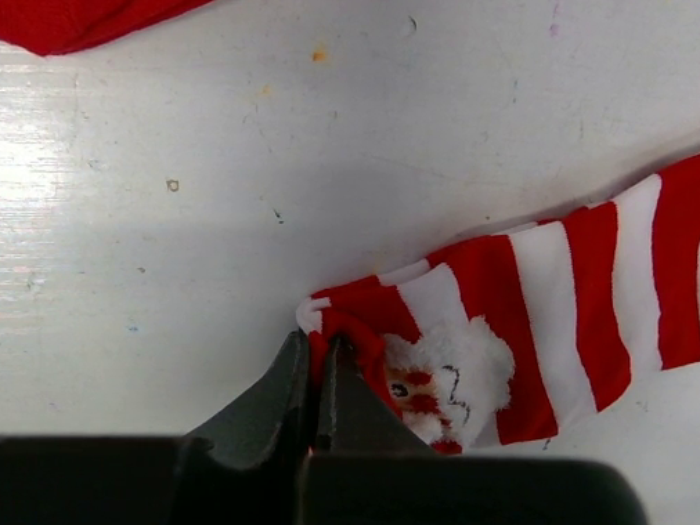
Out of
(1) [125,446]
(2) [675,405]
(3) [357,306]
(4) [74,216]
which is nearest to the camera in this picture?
(1) [125,446]

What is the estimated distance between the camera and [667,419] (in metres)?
0.227

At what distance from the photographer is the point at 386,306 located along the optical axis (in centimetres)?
14.5

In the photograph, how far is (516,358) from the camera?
16.5cm

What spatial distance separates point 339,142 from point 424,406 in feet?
0.266

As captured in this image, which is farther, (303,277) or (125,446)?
(303,277)

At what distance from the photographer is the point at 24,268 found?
0.402 feet

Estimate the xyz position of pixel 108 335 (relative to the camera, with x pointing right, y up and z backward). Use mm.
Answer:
(-61, -19, -136)

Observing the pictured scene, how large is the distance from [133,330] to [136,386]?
18mm

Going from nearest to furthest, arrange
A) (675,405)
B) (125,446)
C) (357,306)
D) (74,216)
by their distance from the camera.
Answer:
(125,446), (74,216), (357,306), (675,405)

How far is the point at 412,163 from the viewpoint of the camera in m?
0.138

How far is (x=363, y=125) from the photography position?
0.425 ft

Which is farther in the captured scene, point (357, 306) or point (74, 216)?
point (357, 306)

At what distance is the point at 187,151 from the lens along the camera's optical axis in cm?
12.1

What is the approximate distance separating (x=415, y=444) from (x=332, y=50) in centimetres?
8.5

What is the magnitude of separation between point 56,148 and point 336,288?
75 mm

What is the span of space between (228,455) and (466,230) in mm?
102

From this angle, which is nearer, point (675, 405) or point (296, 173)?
point (296, 173)

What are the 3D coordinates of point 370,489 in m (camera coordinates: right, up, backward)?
(0.001, -0.014, -0.032)

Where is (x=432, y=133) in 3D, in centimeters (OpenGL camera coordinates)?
(2.0, 3.2, -13.6)

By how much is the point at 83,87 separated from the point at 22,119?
14mm

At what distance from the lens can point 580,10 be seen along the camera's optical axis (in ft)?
0.431

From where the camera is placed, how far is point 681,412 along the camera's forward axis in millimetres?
228
